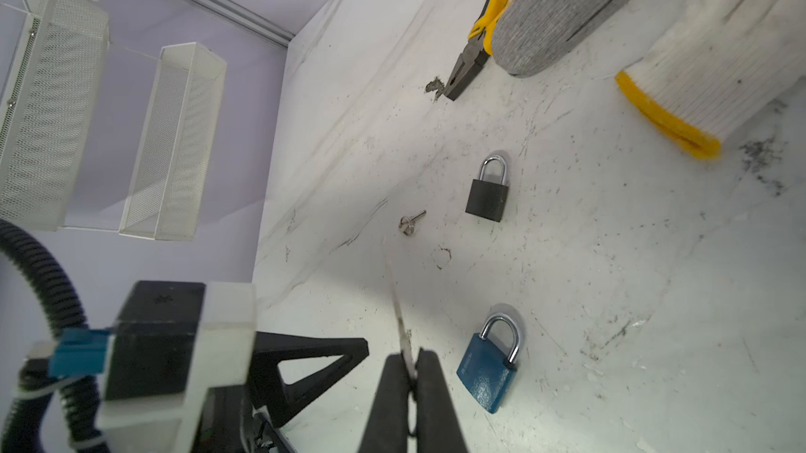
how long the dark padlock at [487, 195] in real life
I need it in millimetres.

51 mm

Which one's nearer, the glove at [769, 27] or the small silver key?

The glove

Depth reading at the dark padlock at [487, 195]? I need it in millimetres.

257 mm

